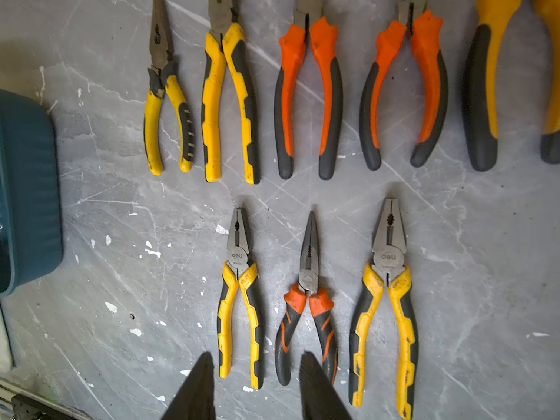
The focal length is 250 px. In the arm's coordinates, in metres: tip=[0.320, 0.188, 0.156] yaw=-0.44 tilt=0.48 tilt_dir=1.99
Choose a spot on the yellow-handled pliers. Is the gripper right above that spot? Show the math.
Yellow-handled pliers: at (163, 70)
Where the gripper would land: (310, 261)
Offset right in the picture ≈ -0.144 m
Offset up in the picture ≈ 0.163 m
Picture right, in the arm's axes = (cos(yaw), sin(yaw)) = (cos(-0.44), sin(-0.44)) = (0.905, -0.426)
Picture up, in the arm's axes = (-sin(yaw), cos(yaw)) = (0.426, 0.905)
Move = offset right × picture right + offset up × picture up = -0.144 × (0.905, -0.426) + 0.163 × (0.426, 0.905) = (-0.061, 0.209) m
Target = tip + move = (0.320, 0.188) + (-0.061, 0.209) = (0.259, 0.397) m
Distance to move = √((-0.061)² + 0.209²) = 0.218 m
Lined up (within 0.02 m)? 0.218 ≥ 0.02, so no
